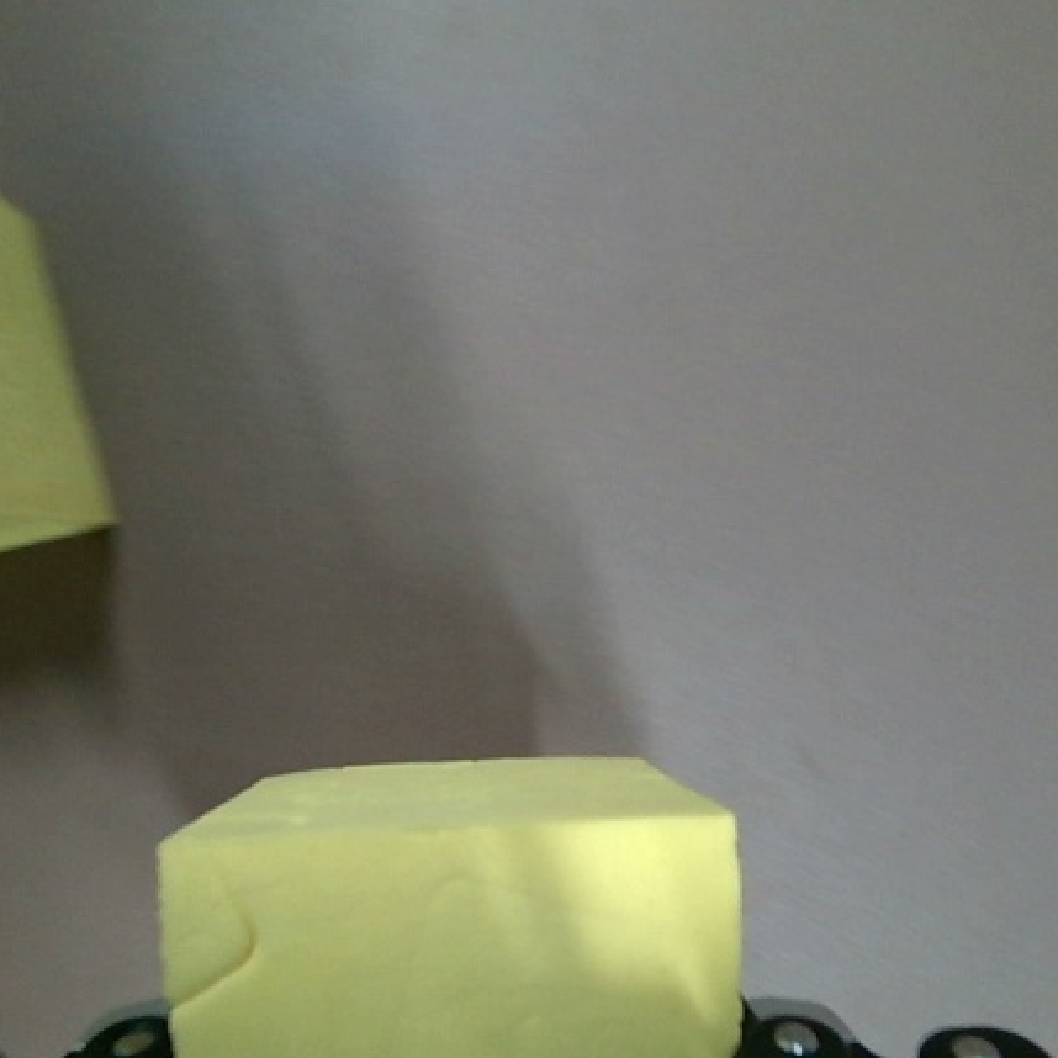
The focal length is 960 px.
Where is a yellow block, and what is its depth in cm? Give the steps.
Location: (442, 965)
Edge pixels: (166, 966), (738, 966)
Span in the image = 738 - 166 = 572 px
Real span: about 6.0 cm
Depth = focal length * real span / span in the image = 960 * 6.0 / 572 = 10.1 cm
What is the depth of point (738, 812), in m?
0.206
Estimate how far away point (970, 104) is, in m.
0.202
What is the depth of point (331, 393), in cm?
19.5
